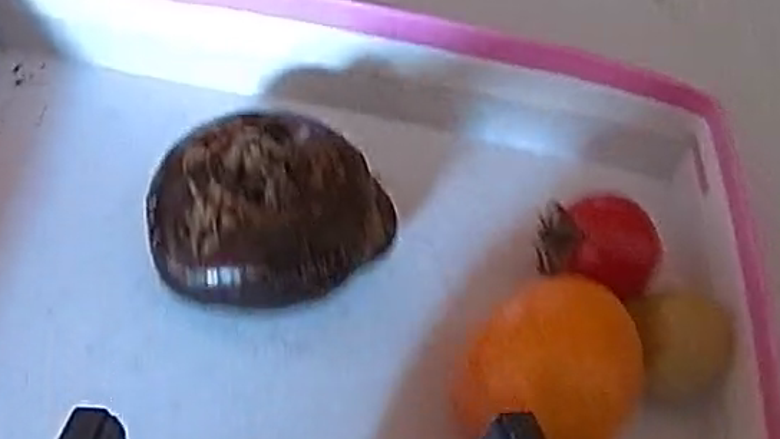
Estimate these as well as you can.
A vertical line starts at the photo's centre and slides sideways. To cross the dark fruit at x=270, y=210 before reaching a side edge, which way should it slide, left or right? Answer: left
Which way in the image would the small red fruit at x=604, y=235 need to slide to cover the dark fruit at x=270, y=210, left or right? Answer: left
